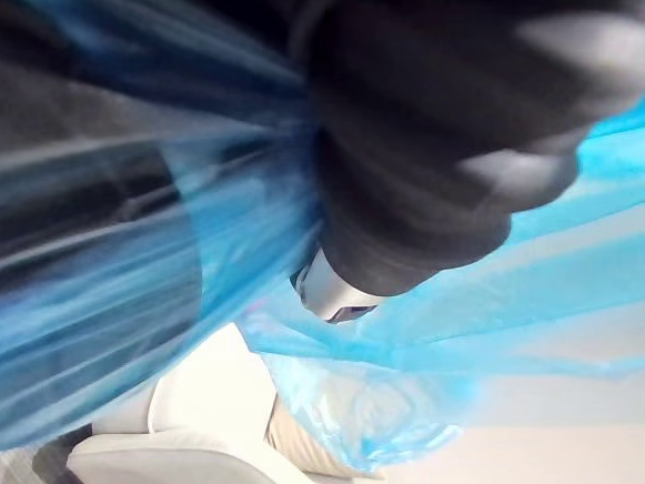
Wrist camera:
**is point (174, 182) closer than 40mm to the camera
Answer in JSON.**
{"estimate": false}

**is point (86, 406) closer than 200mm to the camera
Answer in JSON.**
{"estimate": true}

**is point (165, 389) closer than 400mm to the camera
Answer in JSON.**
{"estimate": false}

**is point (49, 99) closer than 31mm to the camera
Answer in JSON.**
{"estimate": false}

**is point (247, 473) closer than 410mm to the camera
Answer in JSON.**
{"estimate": false}

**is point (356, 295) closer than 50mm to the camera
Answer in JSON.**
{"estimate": false}

